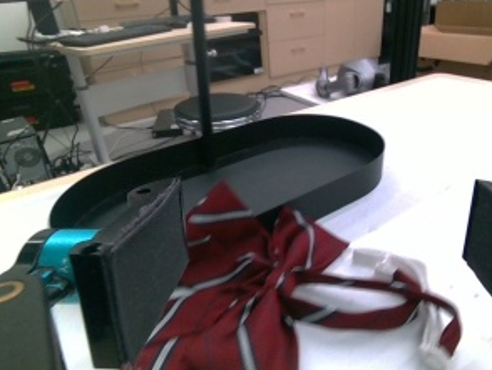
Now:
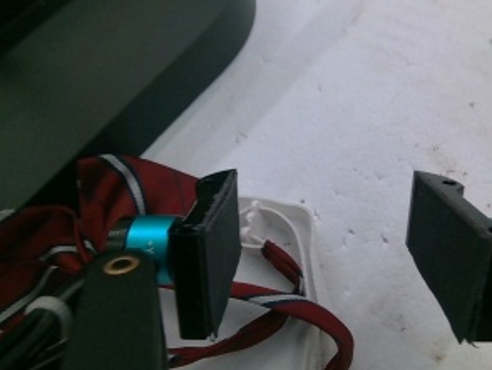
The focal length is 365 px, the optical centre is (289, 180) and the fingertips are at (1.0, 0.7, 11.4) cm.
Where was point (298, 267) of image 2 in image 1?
[419, 282]
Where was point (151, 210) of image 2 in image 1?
[315, 250]
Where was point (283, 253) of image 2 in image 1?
[409, 275]
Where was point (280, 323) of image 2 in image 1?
[408, 314]
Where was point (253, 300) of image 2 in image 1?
[392, 286]
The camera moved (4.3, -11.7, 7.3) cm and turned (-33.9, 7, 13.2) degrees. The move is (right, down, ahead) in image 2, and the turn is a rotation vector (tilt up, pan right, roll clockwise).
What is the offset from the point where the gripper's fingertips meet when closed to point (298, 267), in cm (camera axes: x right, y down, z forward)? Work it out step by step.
Same point in image 1: (419, 282)
Lens distortion: small
With the camera's turn undone = (419, 282) rotated by (33.9, -7, -13.2) degrees = (368, 33)
Disparity in y = 33 − 267 = -234 px
Pixels from centre = 33 − 180 = -147 px
Depth = (focal length × move down − pixels from centre × move ahead) / disparity = (365 × (-11.7) − (-147) × 7.3) / (-234) = (-4270.5 − (-1073.1)) / (-234) = -3197.4 / (-234) = 13.7 cm
Right of the camera = (x − centre x) × depth / focal length = (298 − 289) × 13.7 / 365 = 0.3 cm
Down from the camera = (y − centre y) × depth / focal length = (267 − 180) × 13.7 / 365 = 3.3 cm
Offset = (right, down, depth) − fingertips = (0.3, 3.3, 13.7) − (1.0, 0.7, 11.4) = (-0.7, 2.6, 2.3) cm
Would the fingertips close on that exact spot? no
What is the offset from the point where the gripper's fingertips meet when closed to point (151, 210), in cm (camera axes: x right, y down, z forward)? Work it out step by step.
Same point in image 1: (315, 250)
Lens distortion: small
With the camera's turn undone = (315, 250) rotated by (33.9, -7, -13.2) degrees = (259, 24)
Disparity in y = 24 − 210 = -186 px
Pixels from centre = 24 − 180 = -156 px
Depth = (focal length × move down − pixels from centre × move ahead) / disparity = (365 × (-11.7) − (-156) × 7.3) / (-186) = (-4270.5 − (-1138.8)) / (-186) = -3131.7 / (-186) = 16.8 cm
Right of the camera = (x − centre x) × depth / focal length = (151 − 289) × 16.8 / 365 = -6.4 cm
Down from the camera = (y − centre y) × depth / focal length = (210 − 180) × 16.8 / 365 = 1.4 cm
Offset = (right, down, depth) − fingertips = (-6.4, 1.4, 16.8) − (1.0, 0.7, 11.4) = (-7.4, 0.7, 5.4) cm
Would the fingertips close on that exact spot? no
